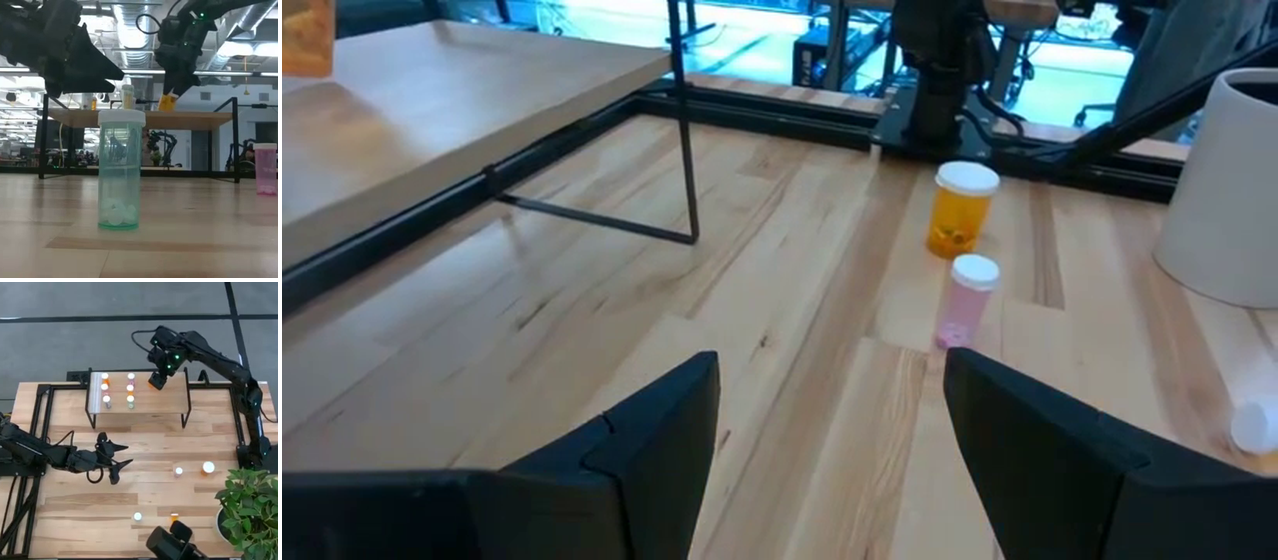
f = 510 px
<question>How far forward is the white pot @ 1231,186, measured from the fingertips along where the gripper points? (in cm) Reply in plain English.</question>
<answer>Around 24.8cm forward.</answer>
<question>I'm trying to aim at the white pot @ 1231,186 — tell me the sideways and up/down shift. (in cm) Reply in plain English.</question>
<answer>The move is 29.4cm right and 0.3cm up.</answer>
